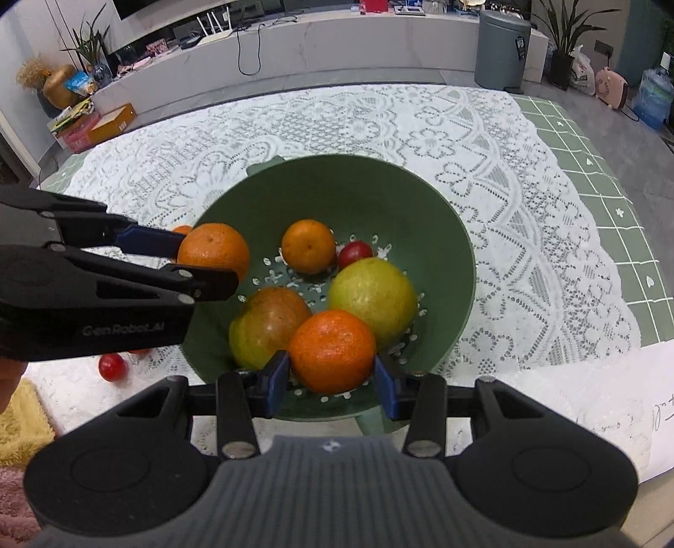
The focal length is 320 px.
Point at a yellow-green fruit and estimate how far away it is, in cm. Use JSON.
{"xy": [373, 297], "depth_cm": 19.1}
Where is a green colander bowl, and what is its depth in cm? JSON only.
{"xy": [447, 245], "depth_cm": 20.3}
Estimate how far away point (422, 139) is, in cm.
36.0
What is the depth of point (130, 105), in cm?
150.2
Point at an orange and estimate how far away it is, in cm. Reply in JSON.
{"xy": [213, 251], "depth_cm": 17.7}
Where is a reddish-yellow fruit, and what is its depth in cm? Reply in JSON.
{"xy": [270, 325], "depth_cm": 19.6}
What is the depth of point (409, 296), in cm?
19.8
